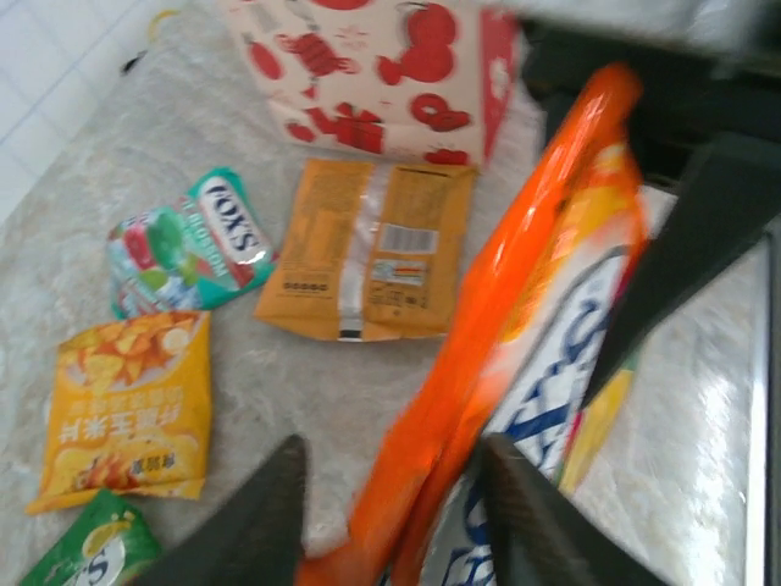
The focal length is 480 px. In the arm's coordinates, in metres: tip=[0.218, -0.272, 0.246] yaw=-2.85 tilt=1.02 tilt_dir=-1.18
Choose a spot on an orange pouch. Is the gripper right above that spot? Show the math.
Orange pouch: pixel (574, 222)
Spot straight below the gripper: (395, 460)
Gap right in the picture ≈ 0.039 m
Gap up in the picture ≈ 0.040 m
Picture right, in the arm's axes = (cos(yaw), sin(yaw)) = (cos(-2.85), sin(-2.85)) = (-0.958, -0.287)
Picture up, in the arm's axes = (-sin(yaw), cos(yaw)) = (0.287, -0.958)
Move = gap right × picture right + gap up × picture up = 0.039 × (-0.958, -0.287) + 0.040 × (0.287, -0.958) = (-0.026, -0.050) m
Goal = tip + move = (0.218, -0.272) + (-0.026, -0.050) = (0.192, -0.322) m
Distance to move = √((-0.026)² + (-0.050)²) = 0.056 m
Lined up (within 0.02 m)? 0.056 ≥ 0.02, so no
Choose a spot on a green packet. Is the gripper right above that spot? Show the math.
Green packet: pixel (106, 548)
Spot straight below the gripper: (395, 460)
Gap right in the picture ≈ -0.227 m
Gap up in the picture ≈ -0.006 m
Picture right, in the arm's axes = (cos(yaw), sin(yaw)) = (cos(-2.85), sin(-2.85)) = (-0.958, -0.287)
Picture up, in the arm's axes = (-sin(yaw), cos(yaw)) = (0.287, -0.958)
Move = gap right × picture right + gap up × picture up = -0.227 × (-0.958, -0.287) + (-0.006) × (0.287, -0.958) = (0.216, 0.071) m
Goal = tip + move = (0.218, -0.272) + (0.216, 0.071) = (0.434, -0.201) m
Distance to move = √(0.216² + 0.071²) = 0.227 m
Lined up (within 0.02 m)? 0.227 ≥ 0.02, so no
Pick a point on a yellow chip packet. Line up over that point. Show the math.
Yellow chip packet: pixel (131, 402)
Spot straight below the gripper: (395, 460)
Gap right in the picture ≈ -0.236 m
Gap up in the picture ≈ 0.093 m
Picture right, in the arm's axes = (cos(yaw), sin(yaw)) = (cos(-2.85), sin(-2.85)) = (-0.958, -0.287)
Picture up, in the arm's axes = (-sin(yaw), cos(yaw)) = (0.287, -0.958)
Move = gap right × picture right + gap up × picture up = -0.236 × (-0.958, -0.287) + 0.093 × (0.287, -0.958) = (0.253, -0.021) m
Goal = tip + move = (0.218, -0.272) + (0.253, -0.021) = (0.471, -0.293) m
Distance to move = √(0.253² + (-0.021)²) = 0.254 m
Lined up before moving (within 0.02 m)? 0.254 ≥ 0.02, so no
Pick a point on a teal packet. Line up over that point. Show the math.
Teal packet: pixel (193, 253)
Spot straight below the gripper: (395, 460)
Gap right in the picture ≈ -0.201 m
Gap up in the picture ≈ 0.214 m
Picture right, in the arm's axes = (cos(yaw), sin(yaw)) = (cos(-2.85), sin(-2.85)) = (-0.958, -0.287)
Picture up, in the arm's axes = (-sin(yaw), cos(yaw)) = (0.287, -0.958)
Move = gap right × picture right + gap up × picture up = -0.201 × (-0.958, -0.287) + 0.214 × (0.287, -0.958) = (0.254, -0.147) m
Goal = tip + move = (0.218, -0.272) + (0.254, -0.147) = (0.472, -0.419) m
Distance to move = √(0.254² + (-0.147)²) = 0.293 m
Lined up before moving (within 0.02 m)? 0.293 ≥ 0.02, so no
